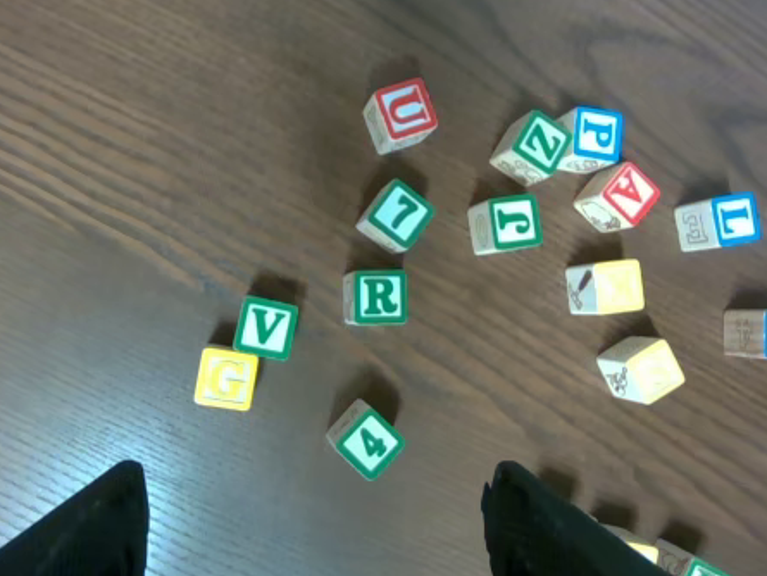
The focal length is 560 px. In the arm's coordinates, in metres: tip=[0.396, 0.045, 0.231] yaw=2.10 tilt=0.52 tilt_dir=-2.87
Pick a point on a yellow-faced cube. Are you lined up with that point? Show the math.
Yellow-faced cube: pixel (230, 369)
Where the gripper would land: (251, 376)
Gap right in the picture ≈ -0.011 m
Gap up in the picture ≈ 0.003 m
Picture right, in the arm's axes = (cos(yaw), sin(yaw)) = (cos(2.10), sin(2.10)) = (-0.505, 0.863)
Picture up, in the arm's axes = (-sin(yaw), cos(yaw)) = (-0.863, -0.505)
Move = gap right · picture right + gap up · picture up = -0.011 · (-0.505, 0.863) + 0.003 · (-0.863, -0.505) = (0.003, -0.011) m
Target = tip + move = (0.396, 0.045) + (0.003, -0.011) = (0.399, 0.034) m
Distance to move = √(0.003² + (-0.011)²) = 0.011 m
Lined up (within 0.02 m)? 0.011 < 0.02, so yes
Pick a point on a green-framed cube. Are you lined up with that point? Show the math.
Green-framed cube: pixel (268, 318)
Where the gripper would land: (251, 376)
Gap right in the picture ≈ 0.008 m
Gap up in the picture ≈ 0.031 m
Picture right, in the arm's axes = (cos(yaw), sin(yaw)) = (cos(2.10), sin(2.10)) = (-0.505, 0.863)
Picture up, in the arm's axes = (-sin(yaw), cos(yaw)) = (-0.863, -0.505)
Move = gap right · picture right + gap up · picture up = 0.008 · (-0.505, 0.863) + 0.031 · (-0.863, -0.505) = (-0.031, -0.009) m
Target = tip + move = (0.396, 0.045) + (-0.031, -0.009) = (0.365, 0.036) m
Distance to move = √((-0.031)² + (-0.009)²) = 0.032 m
Lined up (within 0.02 m)? 0.032 ≥ 0.02, so no
